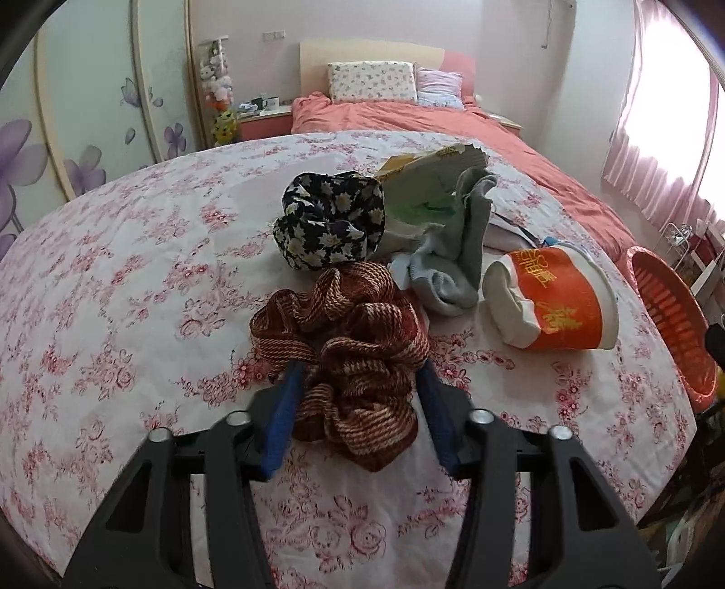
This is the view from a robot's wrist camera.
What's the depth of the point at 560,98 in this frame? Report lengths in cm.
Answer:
Roughly 186.4 centimeters from the viewpoint.
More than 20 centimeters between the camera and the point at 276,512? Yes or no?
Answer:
no
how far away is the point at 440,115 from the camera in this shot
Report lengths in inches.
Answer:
About 62.4 inches.
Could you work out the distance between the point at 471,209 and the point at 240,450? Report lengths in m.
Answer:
roughly 0.157 meters
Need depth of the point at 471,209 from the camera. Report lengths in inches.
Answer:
It's roughly 5.8 inches from the lens.
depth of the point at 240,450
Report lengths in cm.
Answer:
It's 6.4 centimeters away.
